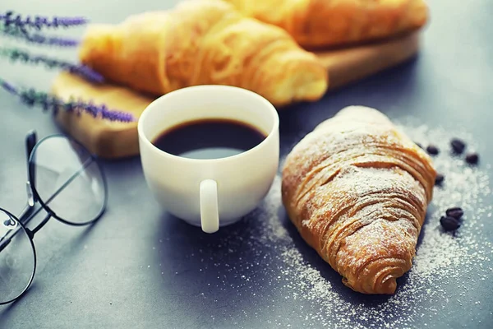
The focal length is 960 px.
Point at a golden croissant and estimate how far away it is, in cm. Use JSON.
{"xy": [359, 196], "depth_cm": 50.9}
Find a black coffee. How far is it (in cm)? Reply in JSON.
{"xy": [209, 139], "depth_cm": 55.4}
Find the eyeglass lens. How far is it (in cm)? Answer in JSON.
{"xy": [68, 180], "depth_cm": 56.9}
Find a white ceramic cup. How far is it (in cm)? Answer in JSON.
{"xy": [210, 176], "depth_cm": 50.9}
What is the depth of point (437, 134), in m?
0.622
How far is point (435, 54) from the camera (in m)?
0.711
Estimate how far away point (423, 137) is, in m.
0.619
